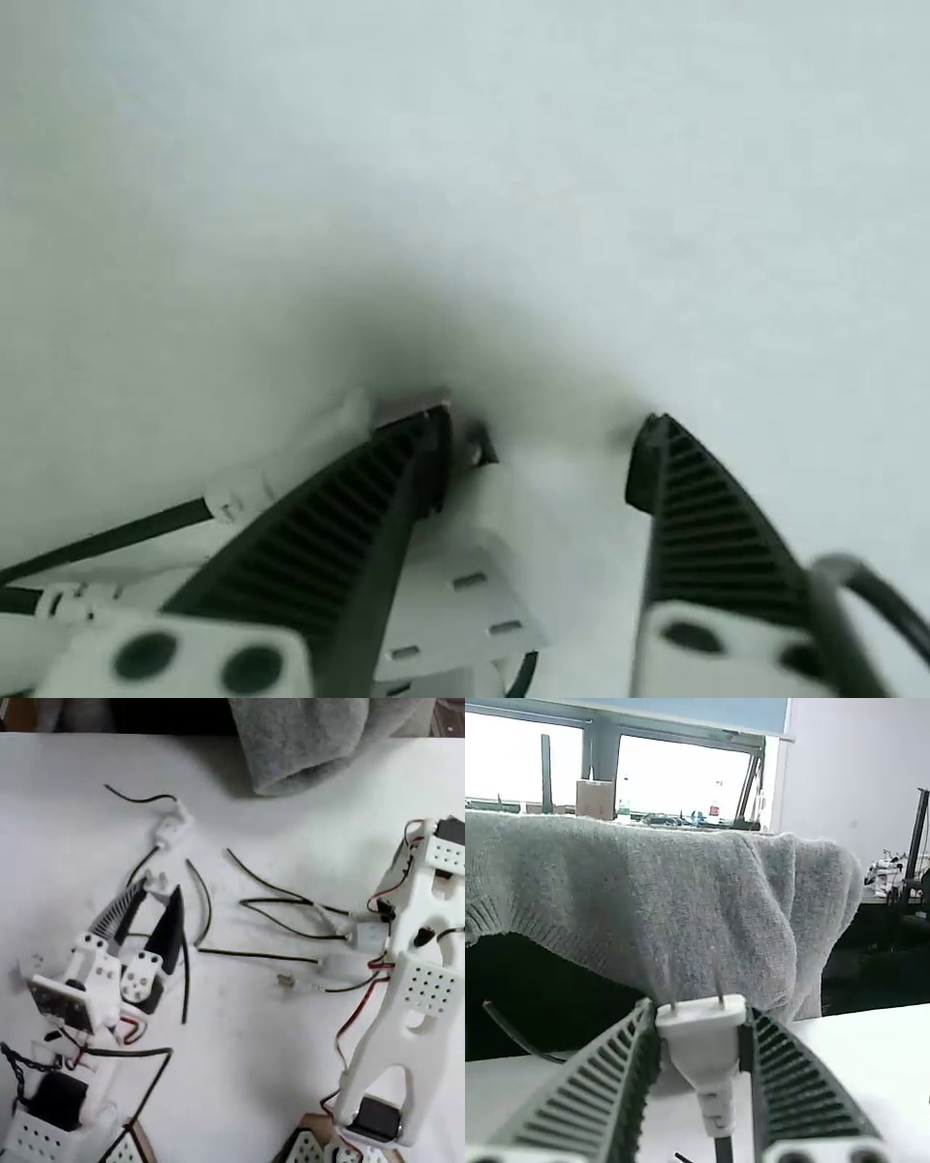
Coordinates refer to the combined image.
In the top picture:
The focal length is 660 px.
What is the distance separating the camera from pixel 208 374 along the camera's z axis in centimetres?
14.6

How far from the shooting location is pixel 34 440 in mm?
158

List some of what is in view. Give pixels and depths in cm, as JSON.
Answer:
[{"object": "white socket block", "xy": [473, 580], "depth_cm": 14.1}]

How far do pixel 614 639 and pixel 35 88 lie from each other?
0.199m

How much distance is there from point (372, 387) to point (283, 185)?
0.159 feet

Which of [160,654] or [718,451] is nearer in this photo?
[160,654]

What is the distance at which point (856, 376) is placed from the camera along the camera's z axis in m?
0.142

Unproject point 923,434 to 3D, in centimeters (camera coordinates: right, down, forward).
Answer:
(10.6, 2.1, 15.0)

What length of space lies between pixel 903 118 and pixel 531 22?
65 millimetres

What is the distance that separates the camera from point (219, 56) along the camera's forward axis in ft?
0.354

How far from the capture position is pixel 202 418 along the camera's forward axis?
0.153 m

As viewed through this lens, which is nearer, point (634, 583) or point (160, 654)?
point (160, 654)

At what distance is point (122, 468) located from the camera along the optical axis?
163 mm

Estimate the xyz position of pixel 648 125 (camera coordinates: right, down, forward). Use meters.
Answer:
(0.033, -0.037, 0.113)

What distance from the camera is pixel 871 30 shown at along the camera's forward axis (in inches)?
4.11

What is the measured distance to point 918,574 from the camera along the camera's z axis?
17.9 cm

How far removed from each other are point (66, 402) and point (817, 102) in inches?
6.43
